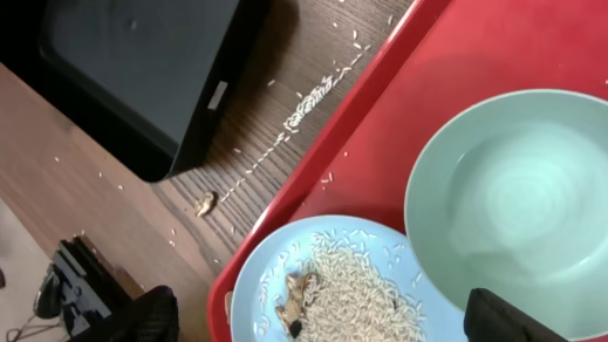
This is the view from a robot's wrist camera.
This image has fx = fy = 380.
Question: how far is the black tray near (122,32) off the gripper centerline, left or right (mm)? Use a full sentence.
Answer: Measured sideways from the fingers, the position of the black tray near (122,32) is 183 mm left.

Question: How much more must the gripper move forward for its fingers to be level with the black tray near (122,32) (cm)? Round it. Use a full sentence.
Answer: The axial distance from the jaws to the black tray near (122,32) is 29 cm.

